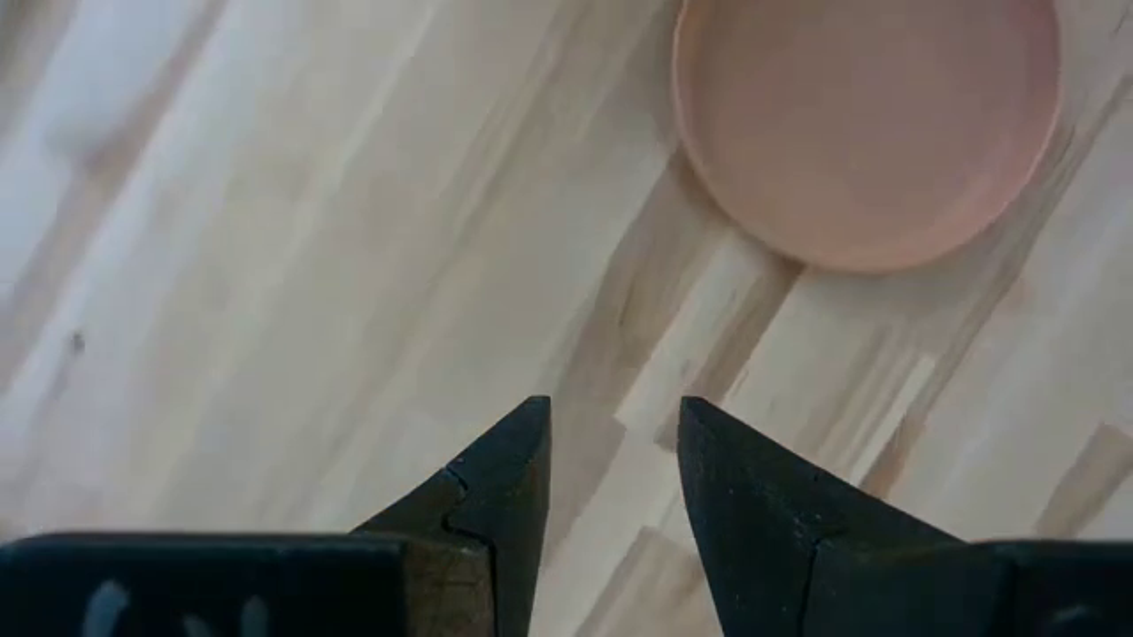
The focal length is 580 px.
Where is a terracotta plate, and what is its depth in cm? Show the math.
Position in the image: (866, 122)
Endpoints: (680, 136), (1050, 136)
Size in the image = 1050 - 680 = 370 px
Physical size: about 19.3 cm
Depth = focal length * physical size / size in the image = 580 * 19.3 / 370 = 30.3 cm
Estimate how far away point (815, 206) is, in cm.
29.2
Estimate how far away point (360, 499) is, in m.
0.294
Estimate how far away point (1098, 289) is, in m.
0.300
